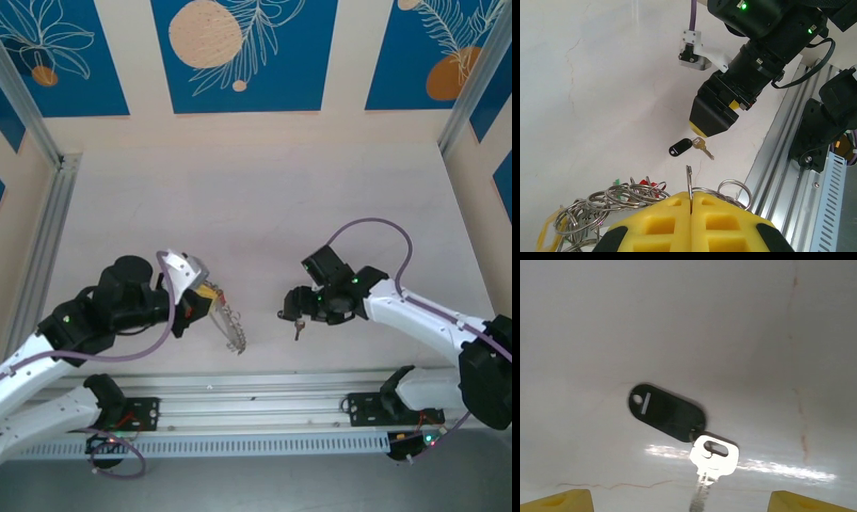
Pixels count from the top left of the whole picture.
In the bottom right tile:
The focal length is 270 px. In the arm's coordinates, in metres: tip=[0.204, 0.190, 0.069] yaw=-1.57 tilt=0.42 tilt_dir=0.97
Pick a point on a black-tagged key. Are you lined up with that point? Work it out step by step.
Black-tagged key: pixel (711, 460)
Going straight down, the gripper lands at: (716, 447)
Error right in the picture ≈ -0.002 m
Error up in the picture ≈ -0.008 m
Picture right, in the arm's axes = (cos(yaw), sin(yaw)) = (cos(-1.57), sin(-1.57)) = (0.001, -1.000)
Picture up, in the arm's axes = (-sin(yaw), cos(yaw)) = (1.000, 0.001)
Move = error right · picture right + error up · picture up = -0.002 · (0.001, -1.000) + (-0.008) · (1.000, 0.001) = (-0.008, 0.002) m
Target = tip + move = (0.204, 0.190) + (-0.008, 0.002) = (0.196, 0.192) m
Length of the move = √((-0.008)² + 0.002²) = 0.008 m
Lined up (within 0.02 m)? 0.008 < 0.02, so yes
